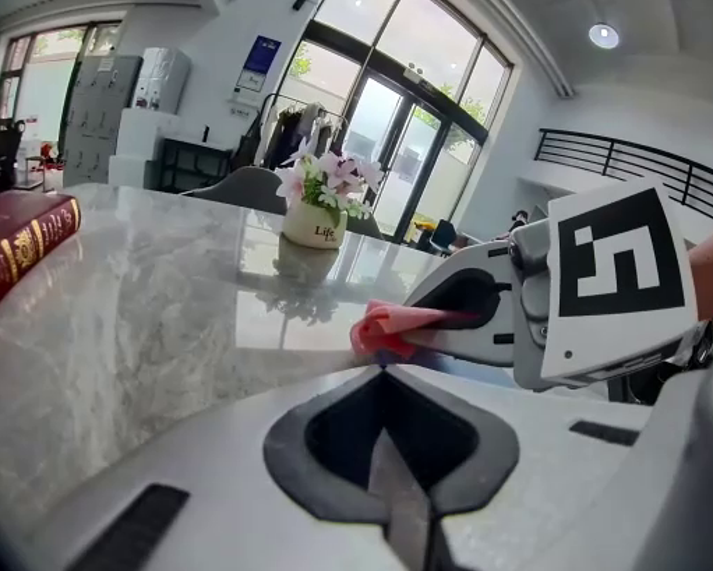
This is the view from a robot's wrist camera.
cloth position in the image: (x=385, y=327)
